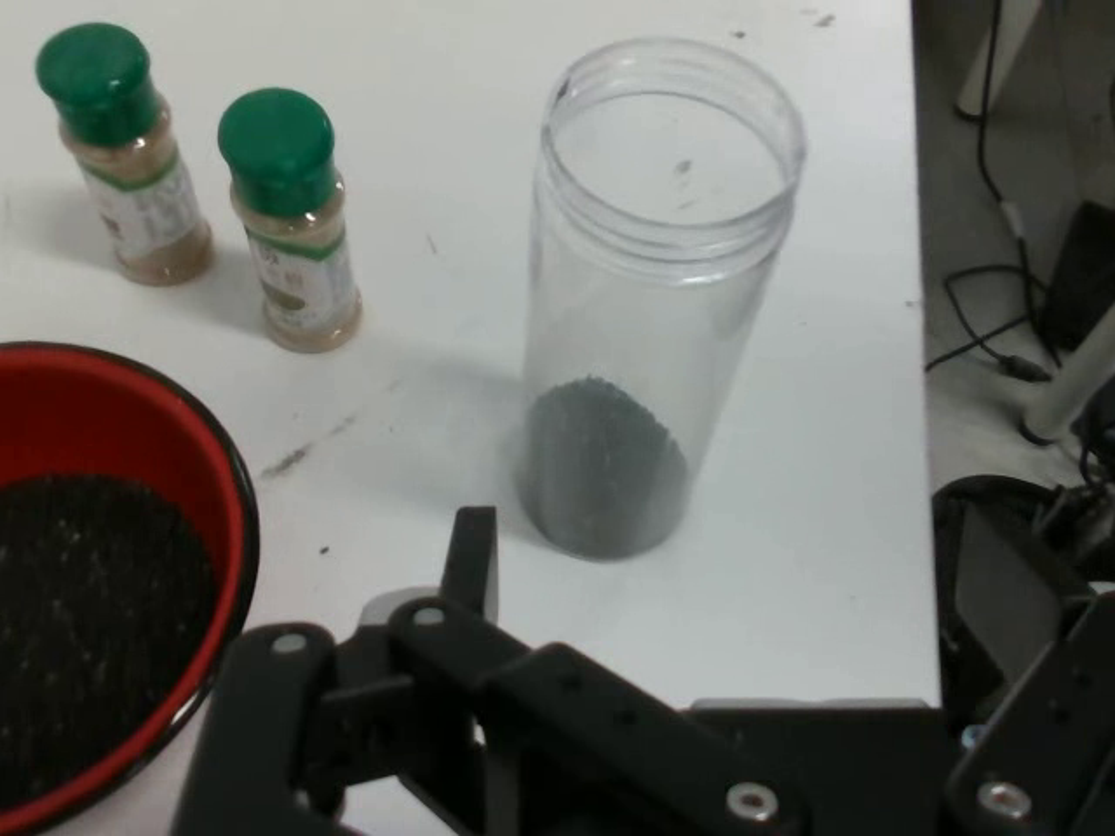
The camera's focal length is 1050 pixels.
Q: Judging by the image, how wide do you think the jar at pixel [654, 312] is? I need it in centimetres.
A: 6.2cm.
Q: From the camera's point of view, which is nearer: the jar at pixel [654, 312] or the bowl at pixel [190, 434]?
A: The jar.
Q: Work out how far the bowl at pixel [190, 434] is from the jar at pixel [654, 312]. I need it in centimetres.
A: 15.8cm.
